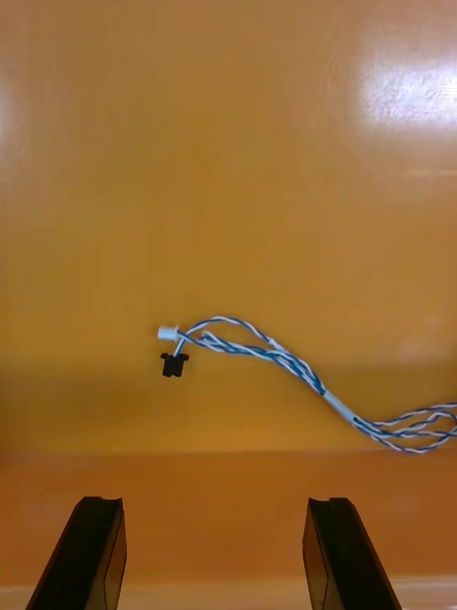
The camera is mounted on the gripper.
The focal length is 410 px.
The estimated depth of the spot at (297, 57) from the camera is 14.9 cm.
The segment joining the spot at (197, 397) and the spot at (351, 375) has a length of 7.3 cm.
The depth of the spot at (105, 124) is 15.3 cm.
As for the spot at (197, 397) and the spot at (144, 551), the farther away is the spot at (197, 397).
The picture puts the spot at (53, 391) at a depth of 18.7 cm.
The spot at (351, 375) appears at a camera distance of 19.1 cm.
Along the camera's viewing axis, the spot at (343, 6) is 14.4 cm out.
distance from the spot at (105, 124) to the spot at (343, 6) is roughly 9.4 cm
